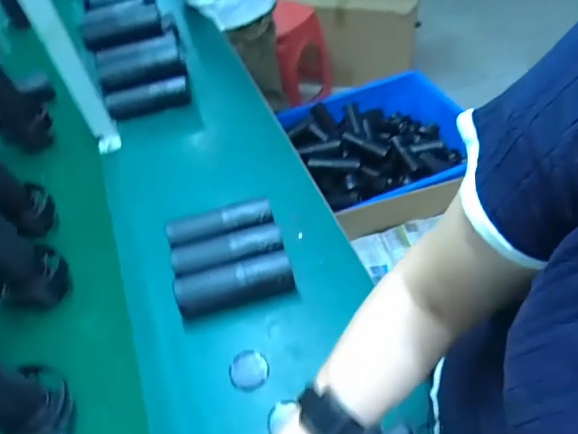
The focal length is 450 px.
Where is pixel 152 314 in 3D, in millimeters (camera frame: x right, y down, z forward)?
(-201, 147, 693)

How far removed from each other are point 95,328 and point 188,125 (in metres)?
0.45

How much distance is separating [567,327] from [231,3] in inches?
51.87

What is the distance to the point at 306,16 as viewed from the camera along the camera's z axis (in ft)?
6.23

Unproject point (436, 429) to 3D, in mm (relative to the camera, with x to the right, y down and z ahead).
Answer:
(159, 229, 461)

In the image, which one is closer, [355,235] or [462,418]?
[462,418]

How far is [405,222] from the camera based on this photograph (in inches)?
52.23

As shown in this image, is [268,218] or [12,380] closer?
[12,380]

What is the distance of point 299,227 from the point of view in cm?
73.6

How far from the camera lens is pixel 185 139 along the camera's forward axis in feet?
3.21

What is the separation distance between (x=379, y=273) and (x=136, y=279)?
68.7cm

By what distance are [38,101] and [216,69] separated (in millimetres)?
359

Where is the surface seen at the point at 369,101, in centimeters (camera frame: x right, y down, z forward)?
(30.4, -42.7, 169.3)

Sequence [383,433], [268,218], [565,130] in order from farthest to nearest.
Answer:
[268,218]
[383,433]
[565,130]

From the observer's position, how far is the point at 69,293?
76.3cm

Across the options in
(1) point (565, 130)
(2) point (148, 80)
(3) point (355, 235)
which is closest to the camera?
(1) point (565, 130)

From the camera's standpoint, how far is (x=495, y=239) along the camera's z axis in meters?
0.25

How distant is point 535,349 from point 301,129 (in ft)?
4.70

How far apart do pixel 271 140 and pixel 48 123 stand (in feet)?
1.50

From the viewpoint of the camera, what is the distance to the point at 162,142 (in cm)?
97.6

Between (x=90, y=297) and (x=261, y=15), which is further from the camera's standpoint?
(x=261, y=15)

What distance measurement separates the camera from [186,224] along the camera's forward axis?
0.71 m

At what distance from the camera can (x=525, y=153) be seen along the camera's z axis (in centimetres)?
21.6
